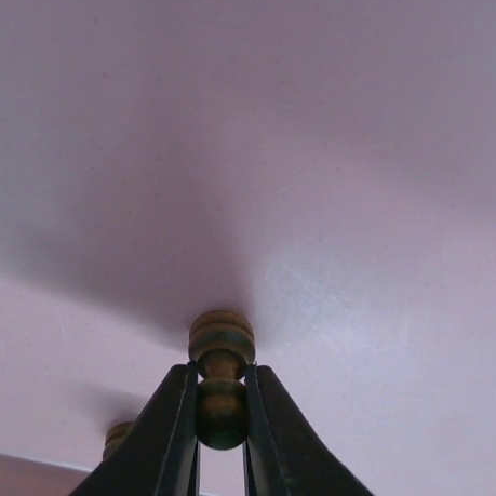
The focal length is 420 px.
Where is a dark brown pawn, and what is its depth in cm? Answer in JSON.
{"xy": [222, 397], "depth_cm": 8.3}
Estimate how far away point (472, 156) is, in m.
0.083
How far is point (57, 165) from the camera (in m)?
0.080
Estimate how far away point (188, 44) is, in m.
0.071
